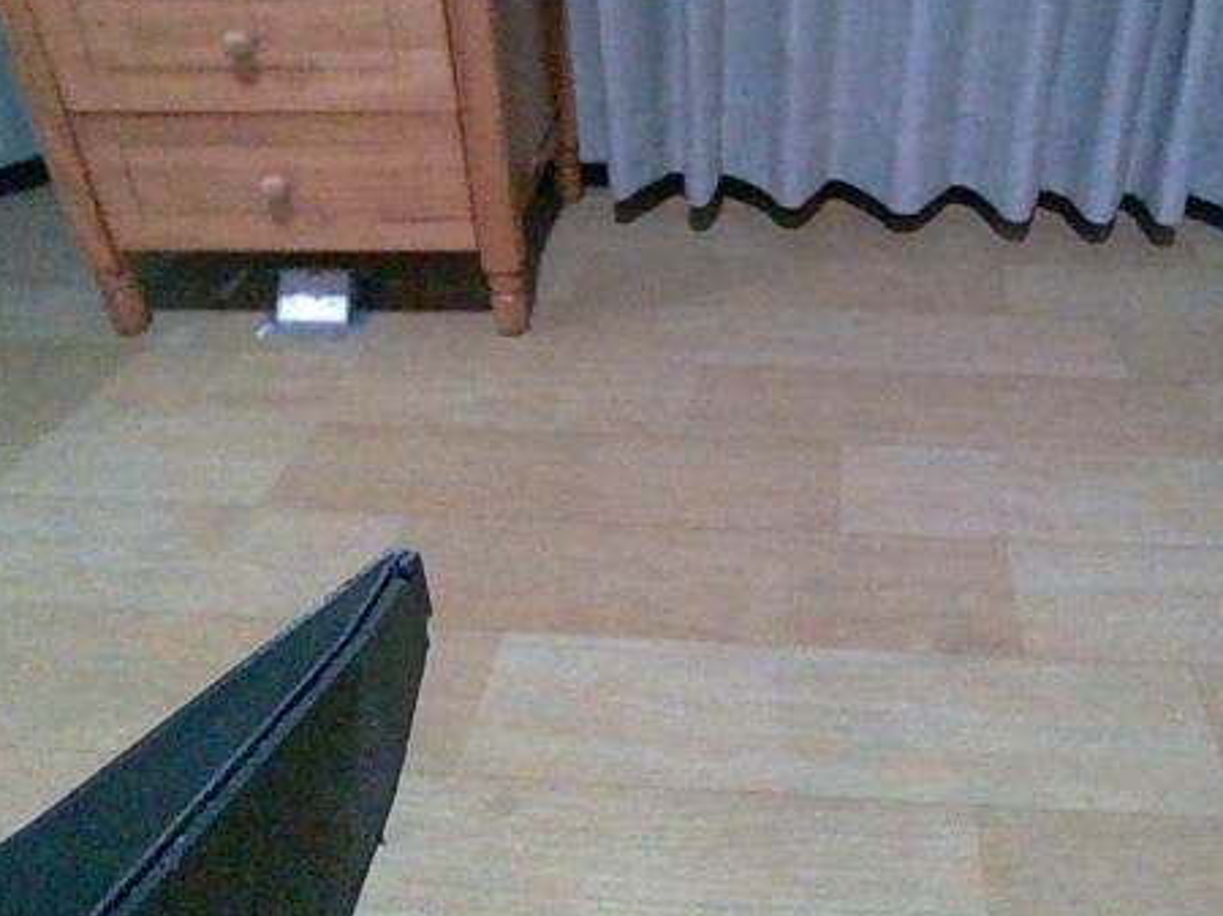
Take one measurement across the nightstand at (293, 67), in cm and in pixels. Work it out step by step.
True span ≈ 54.2 cm
Edges: (20, 75), (566, 61)
Apparent span = √((566 - 20)² + (75 - 61)²) = 546 px
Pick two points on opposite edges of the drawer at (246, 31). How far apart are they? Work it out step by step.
True span ≈ 36.5 cm
Edges: (39, 31), (444, 31)
Apparent span = 444 - 39 = 405 px
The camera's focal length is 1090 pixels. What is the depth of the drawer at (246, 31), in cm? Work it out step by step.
Distance from the camera = focal length · true span / apparent span = 1090 · 36.5 / 405 = 98.2 cm
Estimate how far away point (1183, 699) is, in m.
0.775
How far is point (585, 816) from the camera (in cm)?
69.1
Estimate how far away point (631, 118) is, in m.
1.311
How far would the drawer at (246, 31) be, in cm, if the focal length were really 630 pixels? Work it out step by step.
Distance from the camera = focal length · true span / apparent span = 630 · 36.5 / 405 = 56.8 cm
